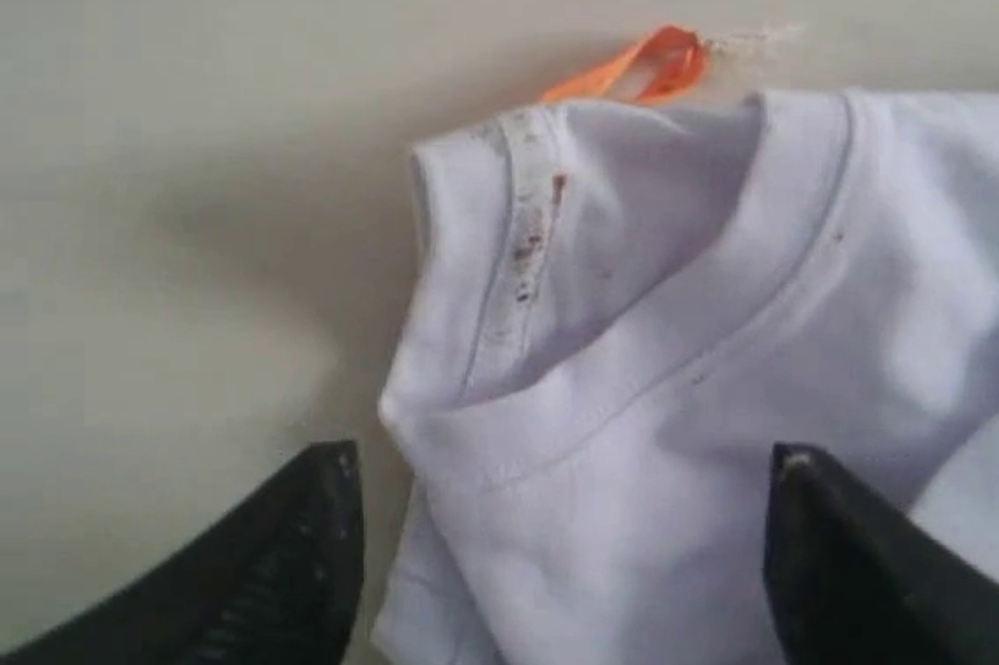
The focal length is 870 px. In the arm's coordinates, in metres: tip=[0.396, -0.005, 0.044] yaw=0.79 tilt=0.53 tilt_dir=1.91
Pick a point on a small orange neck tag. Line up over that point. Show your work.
Small orange neck tag: at (680, 57)
Where the gripper would land: (513, 471)
Error right in the picture ≈ 0.044 m
Error up in the picture ≈ 0.093 m
Picture right, in the arm's axes = (cos(yaw), sin(yaw)) = (cos(0.79), sin(0.79)) = (0.704, 0.710)
Picture up, in the arm's axes = (-sin(yaw), cos(yaw)) = (-0.710, 0.704)
Move = error right · picture right + error up · picture up = 0.044 · (0.704, 0.710) + 0.093 · (-0.710, 0.704) = (-0.035, 0.097) m
New position = tip + move = (0.396, -0.005) + (-0.035, 0.097) = (0.361, 0.092) m
Length of the move = √((-0.035)² + 0.097²) = 0.103 m
Lined up to begin with (within 0.02 m)? 0.103 ≥ 0.02, so no
